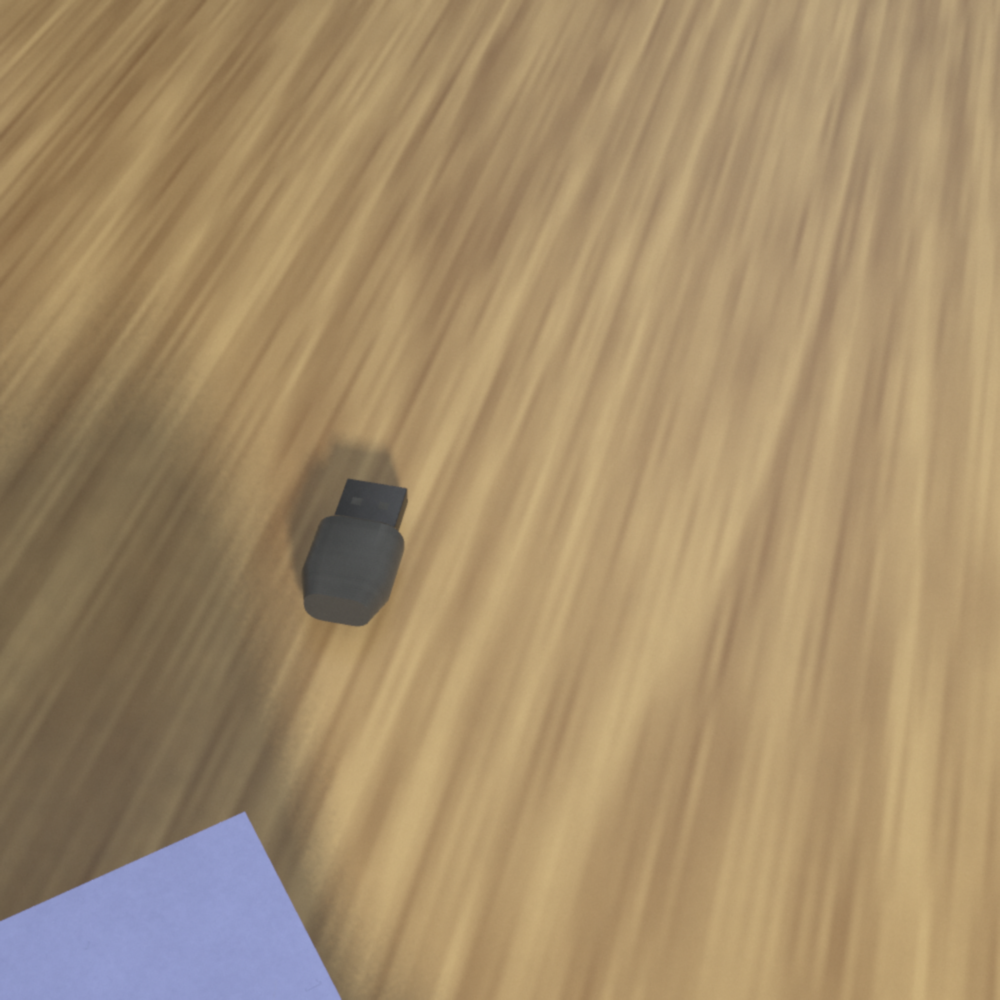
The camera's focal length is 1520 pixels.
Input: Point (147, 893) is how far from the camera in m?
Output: Relative to the camera, point (147, 893) sits at a depth of 0.173 m.
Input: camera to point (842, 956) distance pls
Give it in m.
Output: Point (842, 956) is at a depth of 0.237 m.
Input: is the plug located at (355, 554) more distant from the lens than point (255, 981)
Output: yes
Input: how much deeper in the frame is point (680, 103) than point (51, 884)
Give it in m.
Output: Along the optical axis, point (680, 103) lies beyond point (51, 884) by 0.157 m.
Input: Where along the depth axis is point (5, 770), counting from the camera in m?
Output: The camera sees point (5, 770) at a depth of 0.255 m.
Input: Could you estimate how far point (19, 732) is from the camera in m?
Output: Measured from the camera, point (19, 732) is 0.260 m away.
